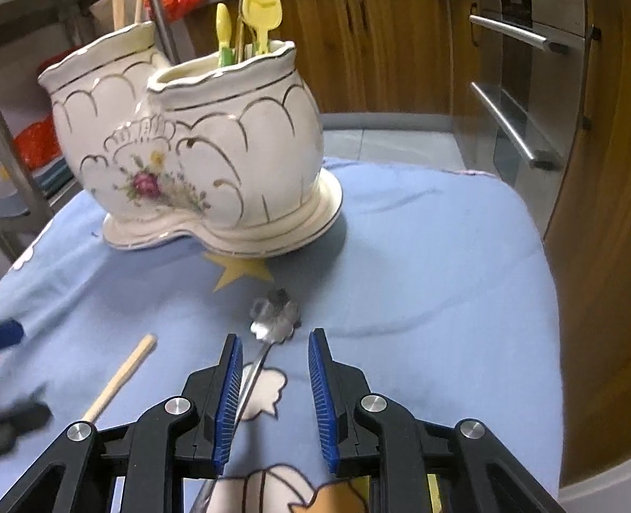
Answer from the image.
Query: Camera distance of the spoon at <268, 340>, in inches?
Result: 6.2 inches.
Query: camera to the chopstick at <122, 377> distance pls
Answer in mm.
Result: 145 millimeters.
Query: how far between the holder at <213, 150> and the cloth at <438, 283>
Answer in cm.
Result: 13.2 centimeters.
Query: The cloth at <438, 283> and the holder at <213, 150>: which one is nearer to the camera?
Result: The holder.
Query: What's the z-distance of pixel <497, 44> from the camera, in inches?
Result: 23.9 inches.
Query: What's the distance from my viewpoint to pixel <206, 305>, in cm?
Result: 17.9 centimeters.
